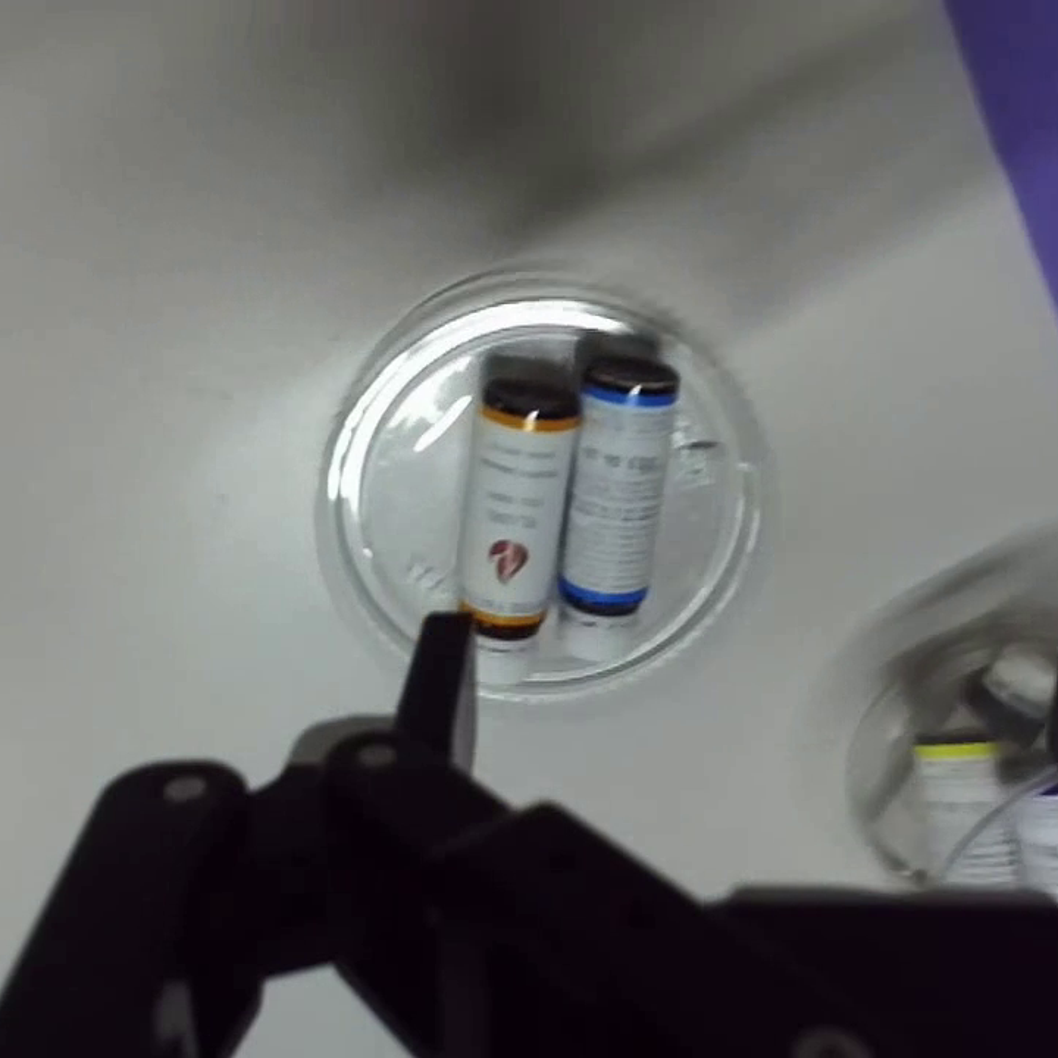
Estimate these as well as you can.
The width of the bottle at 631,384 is 0.9 inches.
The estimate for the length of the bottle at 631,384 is 3.4 inches.
